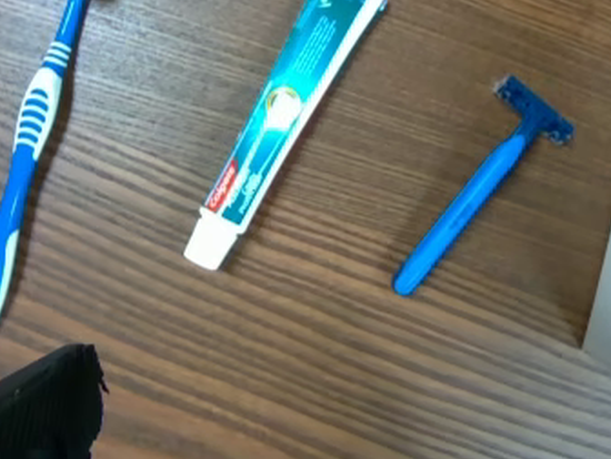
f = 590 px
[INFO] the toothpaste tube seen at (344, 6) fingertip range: 20 centimeters
